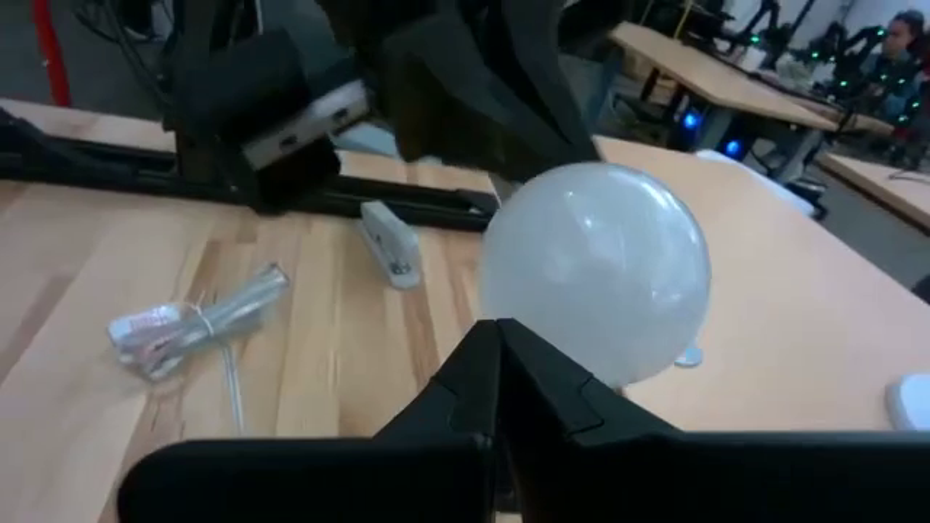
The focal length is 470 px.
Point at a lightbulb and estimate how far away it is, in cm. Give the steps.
Position in the image: (596, 270)
Endpoints: (499, 209), (702, 320)
Apparent size = √((702 - 499)² + (320 - 209)²) = 231 px
Real size ≈ 6.8 cm
Depth = focal length × real size / apparent size = 470 × 6.8 / 231 = 13.8 cm
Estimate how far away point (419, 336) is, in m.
0.459
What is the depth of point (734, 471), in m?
0.035
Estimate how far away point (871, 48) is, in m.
2.699
